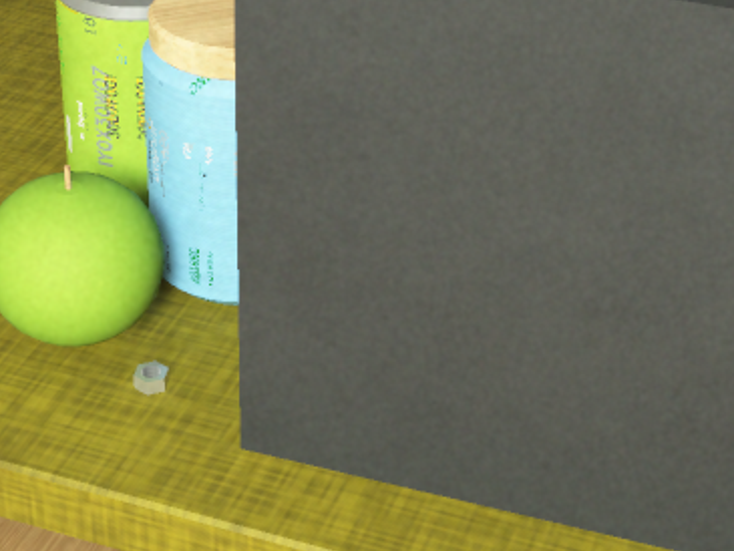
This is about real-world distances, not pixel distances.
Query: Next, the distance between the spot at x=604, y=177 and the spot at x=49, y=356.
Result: About 0.276 m apart.
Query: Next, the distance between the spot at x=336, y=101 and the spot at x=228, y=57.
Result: About 0.122 m apart.
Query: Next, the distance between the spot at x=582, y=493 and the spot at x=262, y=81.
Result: About 0.195 m apart.
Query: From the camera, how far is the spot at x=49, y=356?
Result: Roughly 0.748 m from the viewpoint.
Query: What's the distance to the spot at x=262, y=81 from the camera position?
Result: 0.606 m.
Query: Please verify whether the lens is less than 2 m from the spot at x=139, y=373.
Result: yes
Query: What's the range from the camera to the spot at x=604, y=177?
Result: That's 0.584 m.
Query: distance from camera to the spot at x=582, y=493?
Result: Close to 0.659 m.
